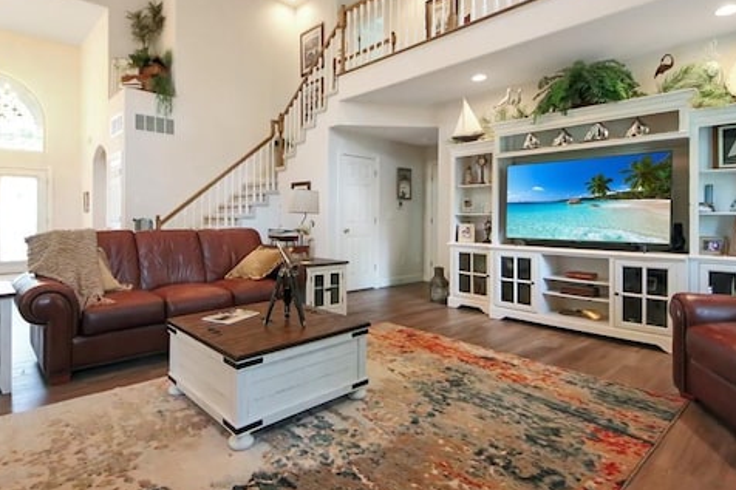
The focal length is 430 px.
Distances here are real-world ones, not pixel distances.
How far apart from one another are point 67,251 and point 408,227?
507 centimetres

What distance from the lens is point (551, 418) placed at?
252 cm

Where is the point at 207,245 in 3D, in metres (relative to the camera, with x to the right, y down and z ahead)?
(-1.62, -0.01, 4.19)

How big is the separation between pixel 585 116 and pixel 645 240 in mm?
1223

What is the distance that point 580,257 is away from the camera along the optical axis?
452cm

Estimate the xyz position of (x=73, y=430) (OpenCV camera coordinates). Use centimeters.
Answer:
(-151, 94, 215)

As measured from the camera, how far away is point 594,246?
422cm

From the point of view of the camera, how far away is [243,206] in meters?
6.16

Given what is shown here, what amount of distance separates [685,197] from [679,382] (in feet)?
5.90

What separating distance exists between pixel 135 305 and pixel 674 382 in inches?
140

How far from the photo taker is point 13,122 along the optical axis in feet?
23.2

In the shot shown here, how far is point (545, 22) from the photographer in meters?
3.53

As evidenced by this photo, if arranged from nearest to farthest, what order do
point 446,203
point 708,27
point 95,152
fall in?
1. point 708,27
2. point 446,203
3. point 95,152

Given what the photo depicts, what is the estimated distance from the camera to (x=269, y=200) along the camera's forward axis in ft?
20.8

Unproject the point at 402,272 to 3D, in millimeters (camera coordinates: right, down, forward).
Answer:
(533, 426, 7141)

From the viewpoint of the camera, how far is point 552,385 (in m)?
2.97

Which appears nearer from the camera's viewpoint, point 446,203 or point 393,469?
point 393,469

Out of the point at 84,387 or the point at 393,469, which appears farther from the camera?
the point at 84,387

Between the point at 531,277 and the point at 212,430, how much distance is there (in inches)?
135

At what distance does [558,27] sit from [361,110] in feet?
8.73

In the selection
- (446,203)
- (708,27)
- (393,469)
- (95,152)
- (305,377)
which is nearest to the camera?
(393,469)

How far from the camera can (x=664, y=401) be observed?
279cm

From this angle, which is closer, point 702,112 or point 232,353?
point 232,353
